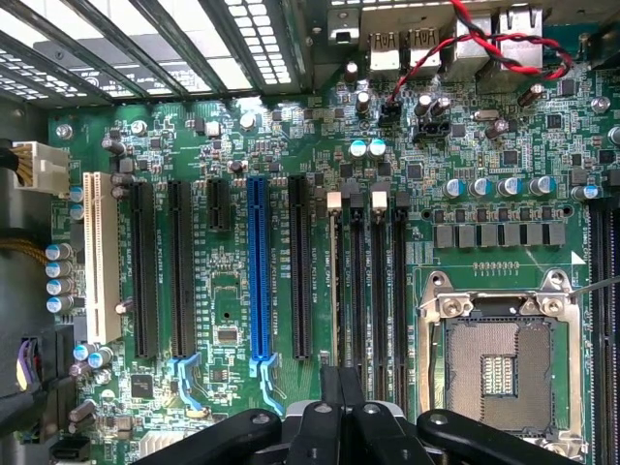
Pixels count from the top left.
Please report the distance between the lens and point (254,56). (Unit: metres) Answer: 0.153
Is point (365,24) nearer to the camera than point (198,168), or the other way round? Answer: point (365,24)
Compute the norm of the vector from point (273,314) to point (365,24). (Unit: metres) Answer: 0.142
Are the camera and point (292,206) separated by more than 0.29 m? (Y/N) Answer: N.
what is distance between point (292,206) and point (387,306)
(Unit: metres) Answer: 0.068
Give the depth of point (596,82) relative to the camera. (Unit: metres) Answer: 0.181
